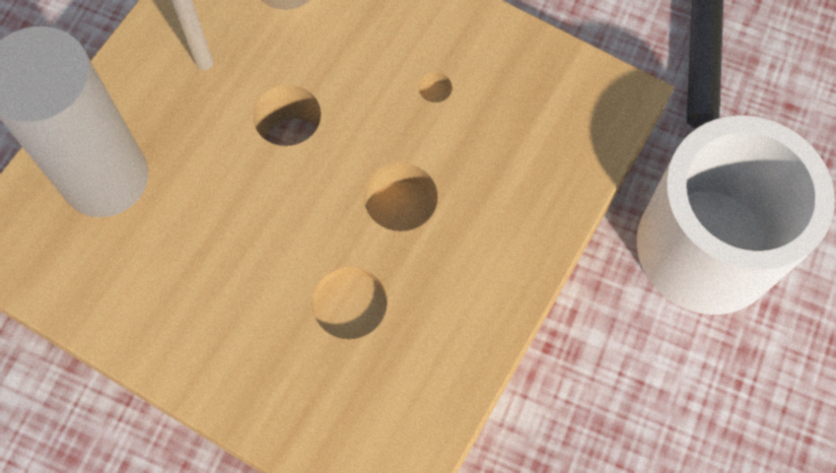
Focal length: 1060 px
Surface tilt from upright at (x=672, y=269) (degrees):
1
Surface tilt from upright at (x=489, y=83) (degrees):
90
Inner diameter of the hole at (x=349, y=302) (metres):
0.020
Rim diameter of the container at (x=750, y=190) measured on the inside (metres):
0.033
